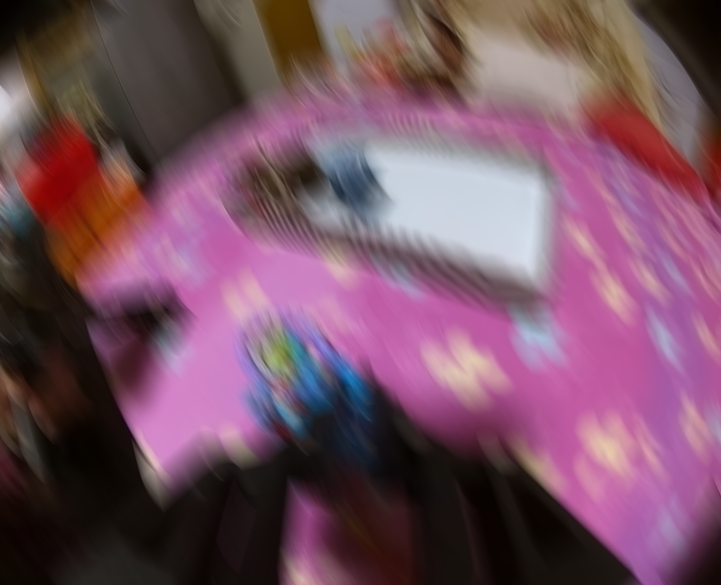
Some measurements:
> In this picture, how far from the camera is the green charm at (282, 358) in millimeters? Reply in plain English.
Looks like 170 mm.
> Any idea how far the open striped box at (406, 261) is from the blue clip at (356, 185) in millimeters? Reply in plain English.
The distance is about 115 mm.
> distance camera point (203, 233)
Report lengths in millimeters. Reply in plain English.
Maybe 331 mm.
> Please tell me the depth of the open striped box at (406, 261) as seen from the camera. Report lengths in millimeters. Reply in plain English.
It's 191 mm away.
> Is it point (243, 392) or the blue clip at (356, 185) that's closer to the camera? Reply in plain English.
Point (243, 392) is nearer the lens.
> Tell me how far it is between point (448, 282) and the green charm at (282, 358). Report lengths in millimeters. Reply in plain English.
Close to 123 mm.
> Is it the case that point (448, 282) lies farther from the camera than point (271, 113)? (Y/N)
N
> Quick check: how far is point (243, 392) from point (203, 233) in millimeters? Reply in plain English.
Somewhere around 255 mm.
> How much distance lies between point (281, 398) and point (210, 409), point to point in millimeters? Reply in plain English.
About 65 mm.
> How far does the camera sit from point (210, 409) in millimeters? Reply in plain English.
It's 174 mm away.
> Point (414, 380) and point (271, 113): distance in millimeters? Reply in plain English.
Somewhere around 902 mm.
